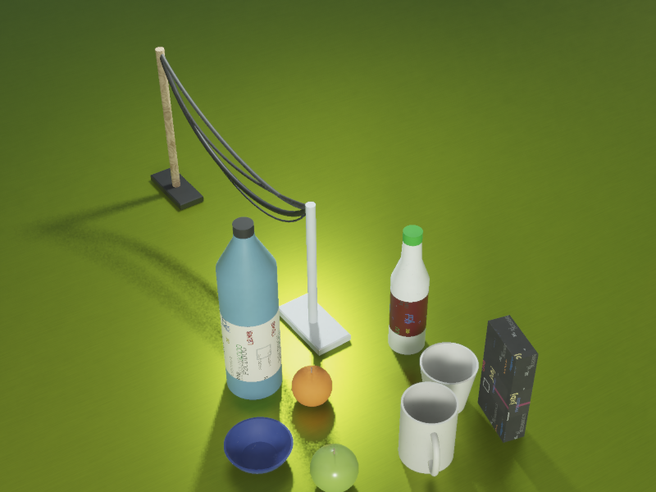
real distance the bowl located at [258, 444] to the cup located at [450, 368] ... 0.32m
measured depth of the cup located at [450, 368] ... 1.58m
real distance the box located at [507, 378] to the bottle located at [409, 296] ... 0.21m
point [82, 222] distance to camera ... 1.93m
